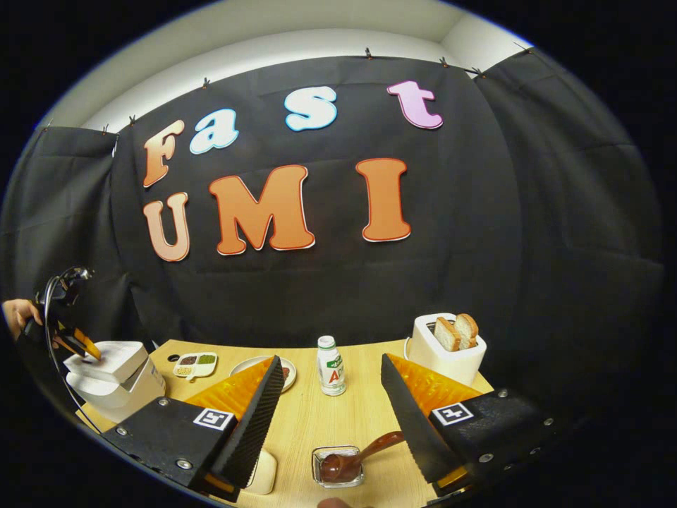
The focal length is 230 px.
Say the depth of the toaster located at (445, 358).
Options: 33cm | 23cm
33cm
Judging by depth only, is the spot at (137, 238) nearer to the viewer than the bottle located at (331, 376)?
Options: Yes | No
No
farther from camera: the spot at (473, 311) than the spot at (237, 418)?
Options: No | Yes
Yes
